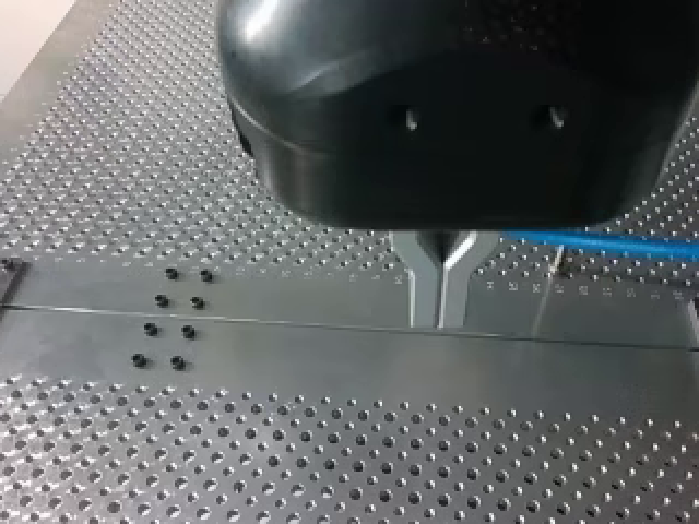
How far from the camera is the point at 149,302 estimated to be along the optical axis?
56.8 cm

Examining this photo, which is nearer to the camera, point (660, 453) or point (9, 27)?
point (660, 453)

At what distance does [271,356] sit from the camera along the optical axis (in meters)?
0.53

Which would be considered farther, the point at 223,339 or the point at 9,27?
the point at 9,27

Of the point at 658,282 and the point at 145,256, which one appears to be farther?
the point at 145,256

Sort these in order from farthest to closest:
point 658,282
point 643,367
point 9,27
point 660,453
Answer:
point 9,27 → point 658,282 → point 643,367 → point 660,453

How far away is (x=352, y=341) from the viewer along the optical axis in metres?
0.53

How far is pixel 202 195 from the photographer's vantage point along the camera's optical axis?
657 millimetres

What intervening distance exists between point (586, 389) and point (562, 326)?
2.38 inches

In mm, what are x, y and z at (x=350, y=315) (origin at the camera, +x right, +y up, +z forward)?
(1, -45, 553)

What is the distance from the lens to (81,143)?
71.4 cm

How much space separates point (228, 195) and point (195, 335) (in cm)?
16.8

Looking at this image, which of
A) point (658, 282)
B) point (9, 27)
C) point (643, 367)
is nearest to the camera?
point (643, 367)

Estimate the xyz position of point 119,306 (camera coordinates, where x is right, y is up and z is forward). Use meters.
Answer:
(-0.191, -0.038, 0.565)

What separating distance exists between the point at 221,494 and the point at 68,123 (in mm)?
468

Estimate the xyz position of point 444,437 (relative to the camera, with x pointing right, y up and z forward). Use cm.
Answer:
(6.9, -12.8, 47.5)

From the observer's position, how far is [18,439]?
19.14 inches

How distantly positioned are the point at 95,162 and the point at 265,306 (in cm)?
26.6

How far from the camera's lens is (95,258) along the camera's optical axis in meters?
0.60

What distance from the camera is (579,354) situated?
1.704ft

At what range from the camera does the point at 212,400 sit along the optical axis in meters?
0.50

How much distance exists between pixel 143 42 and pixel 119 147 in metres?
0.20

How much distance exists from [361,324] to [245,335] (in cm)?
9.4
